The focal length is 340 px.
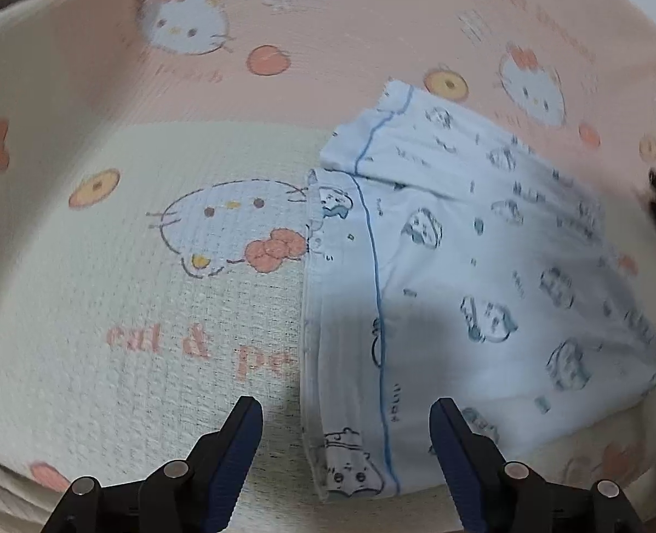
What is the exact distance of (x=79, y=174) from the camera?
0.262m

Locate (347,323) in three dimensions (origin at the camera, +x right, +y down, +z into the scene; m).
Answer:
(0.011, 0.031, 0.183)

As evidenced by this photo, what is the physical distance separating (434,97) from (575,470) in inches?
17.83

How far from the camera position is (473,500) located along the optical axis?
62 mm

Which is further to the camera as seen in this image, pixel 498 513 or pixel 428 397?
pixel 428 397

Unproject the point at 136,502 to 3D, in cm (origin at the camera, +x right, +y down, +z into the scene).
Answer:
(-4.9, 5.6, 5.8)

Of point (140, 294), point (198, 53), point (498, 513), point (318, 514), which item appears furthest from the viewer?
point (198, 53)

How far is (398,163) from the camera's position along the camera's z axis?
29.6 centimetres

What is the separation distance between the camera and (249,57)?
41.6 centimetres

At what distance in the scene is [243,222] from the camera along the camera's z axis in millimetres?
238

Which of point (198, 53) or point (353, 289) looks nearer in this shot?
point (353, 289)

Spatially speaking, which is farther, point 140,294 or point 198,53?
point 198,53

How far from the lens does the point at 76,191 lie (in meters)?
0.248

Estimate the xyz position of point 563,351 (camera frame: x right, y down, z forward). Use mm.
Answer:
(161, 53, 185)

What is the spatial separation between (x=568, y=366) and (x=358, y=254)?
0.164m

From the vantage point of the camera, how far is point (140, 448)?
0.134m

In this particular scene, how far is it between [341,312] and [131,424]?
0.133 m

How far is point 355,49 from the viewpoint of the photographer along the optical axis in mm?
428

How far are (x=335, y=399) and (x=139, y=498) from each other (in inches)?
4.31

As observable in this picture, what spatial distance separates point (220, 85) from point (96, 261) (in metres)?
0.306

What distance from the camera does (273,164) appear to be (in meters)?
0.285

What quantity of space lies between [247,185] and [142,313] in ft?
0.434

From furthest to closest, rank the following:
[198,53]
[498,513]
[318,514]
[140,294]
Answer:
[198,53]
[140,294]
[318,514]
[498,513]
